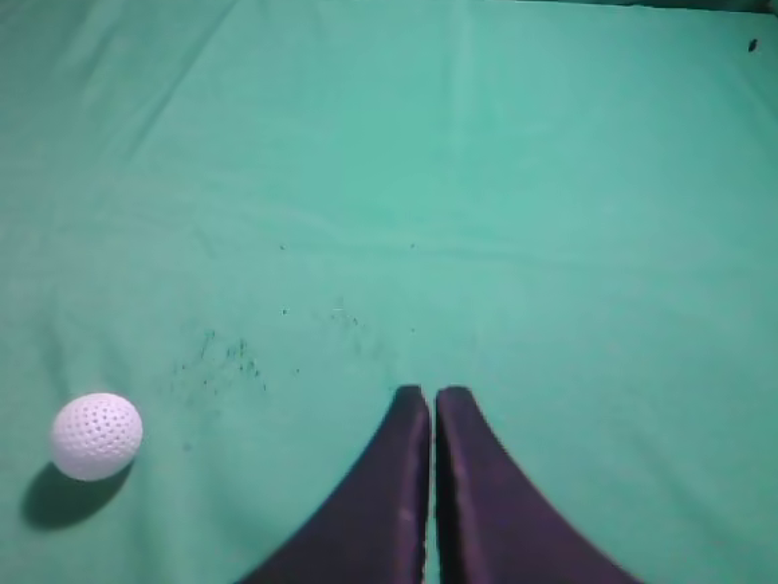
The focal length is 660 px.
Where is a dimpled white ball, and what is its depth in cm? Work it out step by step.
Pixel: (97, 435)
Endpoints: (97, 394), (97, 479)
Size in pixels = 479 − 394 = 85 px
Physical size ≈ 3.8 cm
Depth = focal length × physical size / size in pixels = 660 × 3.8 / 85 = 29.5 cm
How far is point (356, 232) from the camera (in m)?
0.43
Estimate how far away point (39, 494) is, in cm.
31.1
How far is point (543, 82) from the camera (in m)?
0.55
